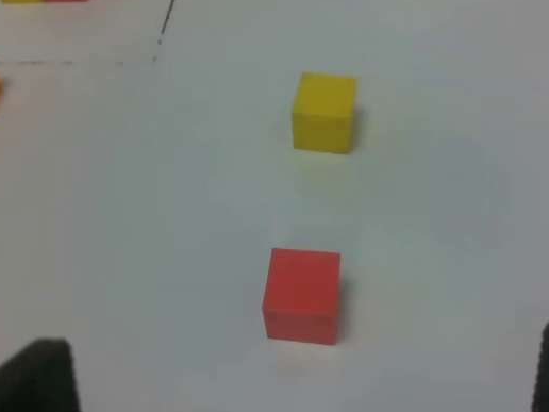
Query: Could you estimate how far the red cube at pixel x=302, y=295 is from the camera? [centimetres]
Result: It's about 35.7 centimetres away.
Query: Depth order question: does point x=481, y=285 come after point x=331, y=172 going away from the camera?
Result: No.
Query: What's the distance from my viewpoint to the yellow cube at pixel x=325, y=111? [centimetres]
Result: The depth is 44.0 centimetres.
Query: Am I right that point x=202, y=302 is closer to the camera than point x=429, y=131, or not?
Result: Yes.
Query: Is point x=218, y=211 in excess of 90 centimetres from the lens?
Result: No.
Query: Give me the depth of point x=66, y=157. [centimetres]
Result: Looks like 48.0 centimetres.
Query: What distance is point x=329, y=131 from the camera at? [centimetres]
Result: Its depth is about 44.9 centimetres.
